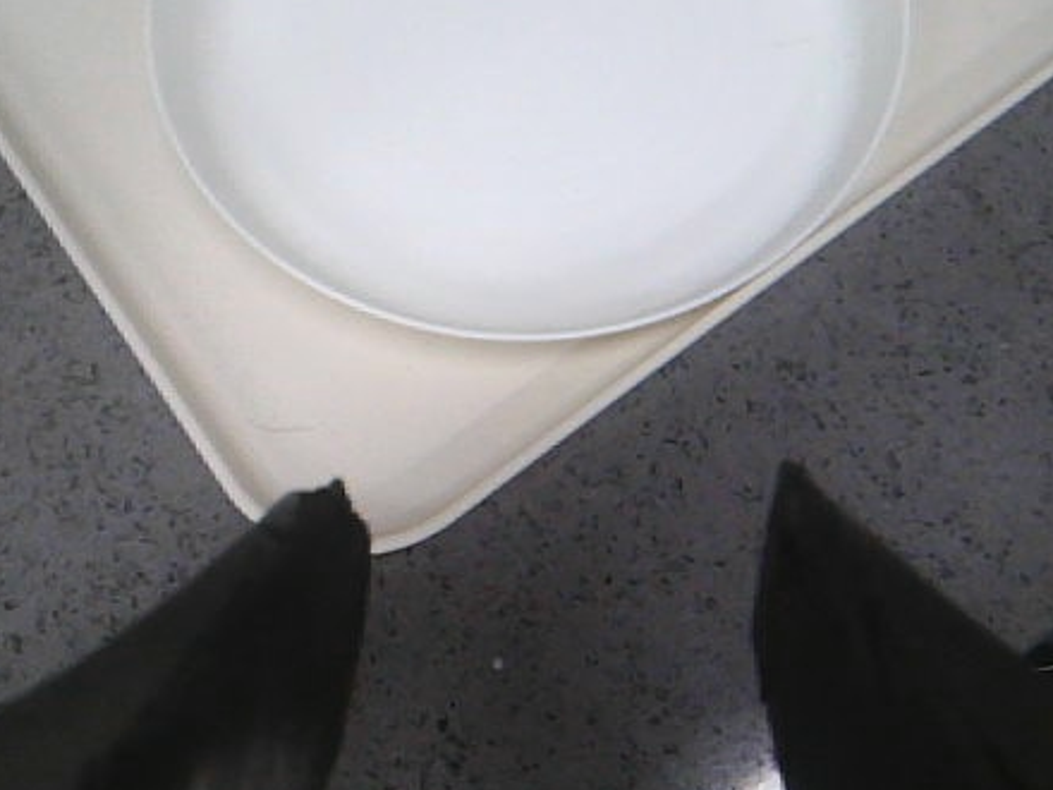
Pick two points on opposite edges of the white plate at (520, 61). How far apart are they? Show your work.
Physical size: about 18.3 cm
Edge pixels: (154, 63), (901, 63)
Size in the image = 901 - 154 = 747 px
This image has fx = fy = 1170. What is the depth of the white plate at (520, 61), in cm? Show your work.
Depth = focal length * physical size / size in the image = 1170 * 18.3 / 747 = 28.7 cm
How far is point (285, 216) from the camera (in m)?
0.286
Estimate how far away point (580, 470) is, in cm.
26.7
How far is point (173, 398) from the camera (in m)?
0.263
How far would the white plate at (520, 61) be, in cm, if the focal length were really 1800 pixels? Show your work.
Depth = focal length * physical size / size in the image = 1800 * 18.3 / 747 = 44.1 cm
